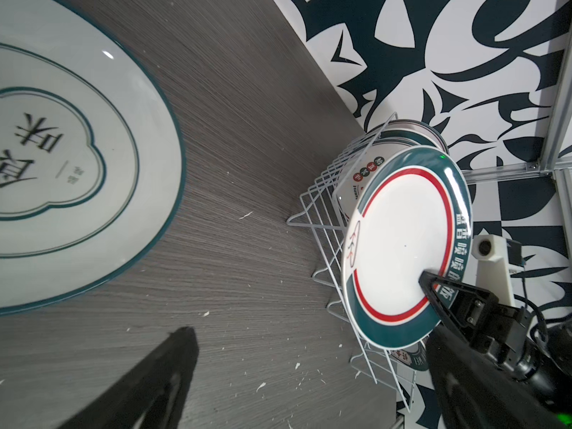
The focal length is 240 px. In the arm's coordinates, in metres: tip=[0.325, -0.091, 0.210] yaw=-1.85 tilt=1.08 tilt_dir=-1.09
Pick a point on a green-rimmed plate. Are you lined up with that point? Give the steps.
Green-rimmed plate: at (408, 234)
Where the gripper would land if lowered vertically: (127, 295)
Error right in the picture ≈ 0.207 m
Error up in the picture ≈ 0.053 m
Picture right, in the arm's axes = (cos(yaw), sin(yaw)) = (cos(-1.85), sin(-1.85)) = (-0.276, -0.961)
Picture up, in the arm's axes = (-sin(yaw), cos(yaw)) = (0.961, -0.276)
Move = error right · picture right + error up · picture up = 0.207 · (-0.276, -0.961) + 0.053 · (0.961, -0.276) = (-0.006, -0.214) m
Goal = tip + move = (0.325, -0.091) + (-0.006, -0.214) = (0.319, -0.305) m
Distance to move = √((-0.006)² + (-0.214)²) = 0.214 m
Lined up (within 0.02 m)? 0.214 ≥ 0.02, so no
